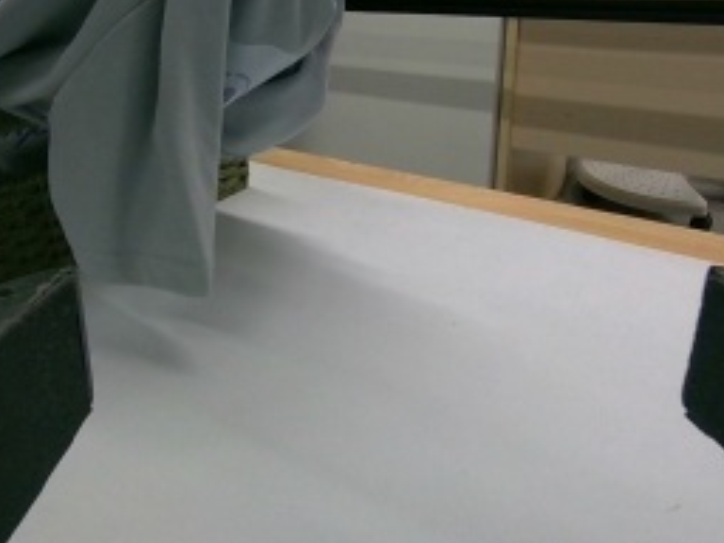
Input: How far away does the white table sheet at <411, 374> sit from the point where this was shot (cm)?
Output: approx. 31.0 cm
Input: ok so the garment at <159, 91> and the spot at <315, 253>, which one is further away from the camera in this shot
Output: the spot at <315, 253>
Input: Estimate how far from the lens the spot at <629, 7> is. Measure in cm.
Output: approx. 100.9 cm
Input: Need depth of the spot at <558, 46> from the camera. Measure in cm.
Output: approx. 141.0 cm
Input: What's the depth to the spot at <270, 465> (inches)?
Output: approx. 10.1 in
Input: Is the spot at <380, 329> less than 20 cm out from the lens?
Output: no
